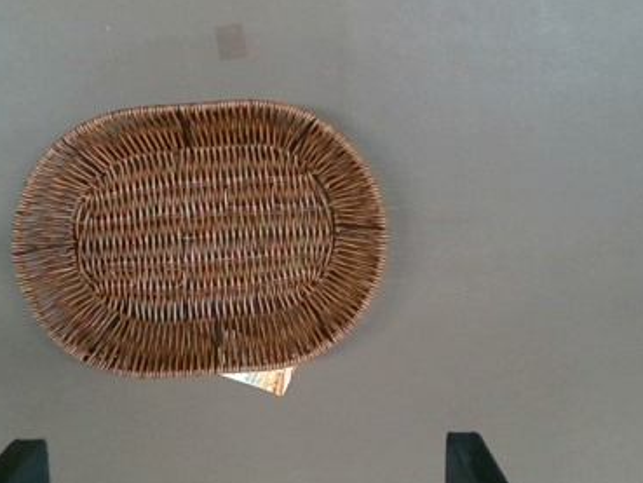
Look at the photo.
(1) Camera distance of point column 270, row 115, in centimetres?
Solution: 53.0 centimetres.
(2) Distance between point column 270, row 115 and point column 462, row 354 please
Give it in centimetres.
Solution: 27.3 centimetres.
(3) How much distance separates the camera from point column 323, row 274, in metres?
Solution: 0.580 metres.
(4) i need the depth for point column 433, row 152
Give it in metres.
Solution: 0.581 metres.
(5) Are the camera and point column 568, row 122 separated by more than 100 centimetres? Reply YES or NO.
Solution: NO.
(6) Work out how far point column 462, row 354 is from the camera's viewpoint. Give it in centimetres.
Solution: 61.5 centimetres.
